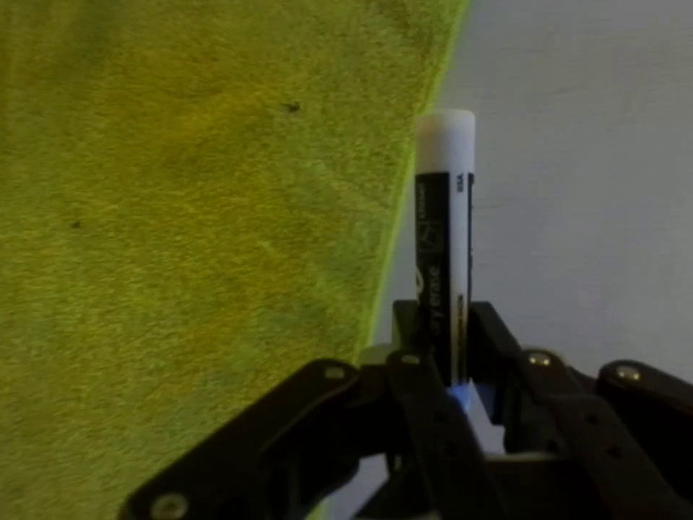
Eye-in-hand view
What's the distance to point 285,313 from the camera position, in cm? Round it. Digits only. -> 23
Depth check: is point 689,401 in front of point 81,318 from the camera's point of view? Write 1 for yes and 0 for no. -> 1
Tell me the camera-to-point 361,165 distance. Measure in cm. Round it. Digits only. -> 22
